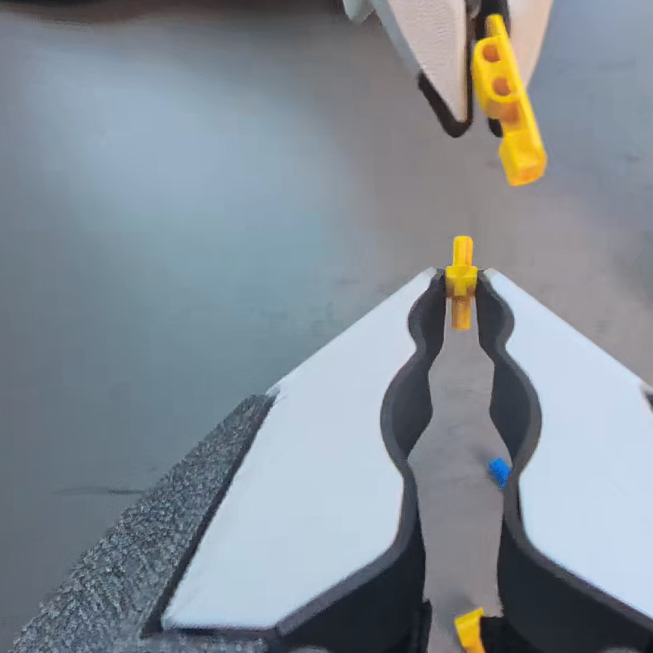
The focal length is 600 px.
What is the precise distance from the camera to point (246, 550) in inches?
2.93

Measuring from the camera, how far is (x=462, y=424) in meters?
0.181

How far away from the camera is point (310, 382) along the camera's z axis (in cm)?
10.1

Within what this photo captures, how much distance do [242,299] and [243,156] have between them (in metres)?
0.058

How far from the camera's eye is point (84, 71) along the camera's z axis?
0.263m

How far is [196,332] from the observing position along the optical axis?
8.31 inches

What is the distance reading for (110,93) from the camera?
257 mm

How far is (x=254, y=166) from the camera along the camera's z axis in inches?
9.15

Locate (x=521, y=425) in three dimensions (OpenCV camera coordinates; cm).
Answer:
(3.4, 1.7, 9.8)

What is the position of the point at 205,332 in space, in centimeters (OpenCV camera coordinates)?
(-3.5, 0.2, 21.0)

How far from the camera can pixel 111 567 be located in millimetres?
76

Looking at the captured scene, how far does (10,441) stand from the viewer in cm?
20.9

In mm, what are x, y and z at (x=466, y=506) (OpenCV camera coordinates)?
(42, 53, 171)
